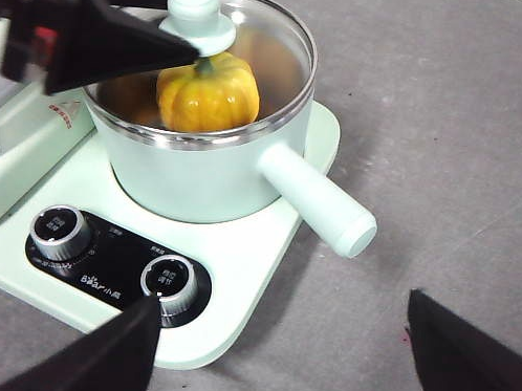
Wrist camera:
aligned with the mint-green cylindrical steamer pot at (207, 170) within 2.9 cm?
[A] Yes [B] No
B
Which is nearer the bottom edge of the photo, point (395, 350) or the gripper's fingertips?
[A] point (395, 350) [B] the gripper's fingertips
A
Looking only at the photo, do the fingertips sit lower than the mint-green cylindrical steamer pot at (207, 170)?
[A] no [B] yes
B
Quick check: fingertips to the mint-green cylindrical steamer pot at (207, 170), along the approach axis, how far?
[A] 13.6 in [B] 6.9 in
B
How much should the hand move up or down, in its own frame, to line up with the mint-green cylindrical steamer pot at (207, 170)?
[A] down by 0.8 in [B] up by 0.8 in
A
